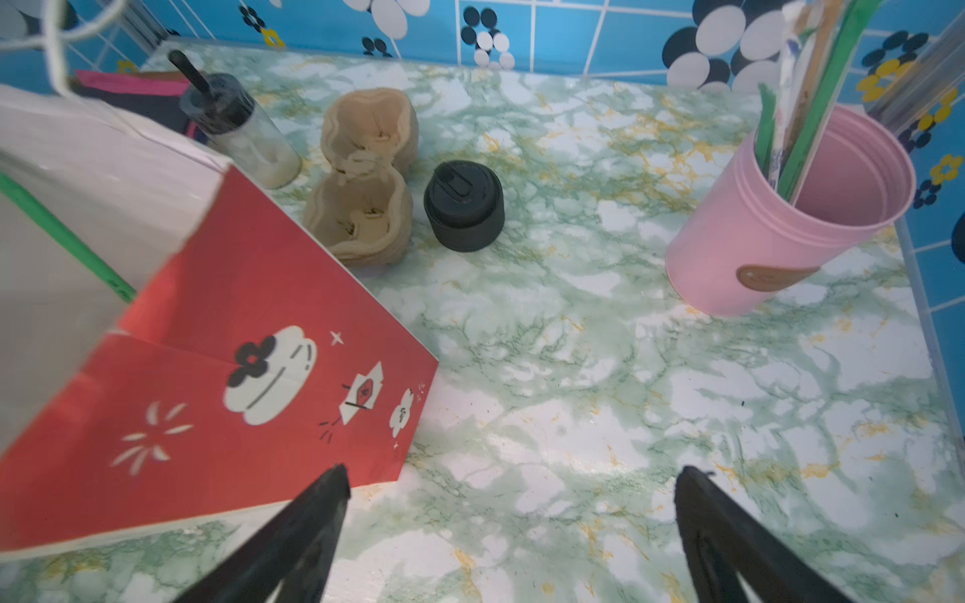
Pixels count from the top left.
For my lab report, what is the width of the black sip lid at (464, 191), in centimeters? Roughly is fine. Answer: 9 cm
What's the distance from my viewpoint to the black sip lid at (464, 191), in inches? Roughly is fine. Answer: 14 in
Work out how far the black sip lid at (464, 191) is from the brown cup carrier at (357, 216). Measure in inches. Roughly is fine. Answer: 5 in
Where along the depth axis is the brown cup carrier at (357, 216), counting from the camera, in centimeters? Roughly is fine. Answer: 39 cm
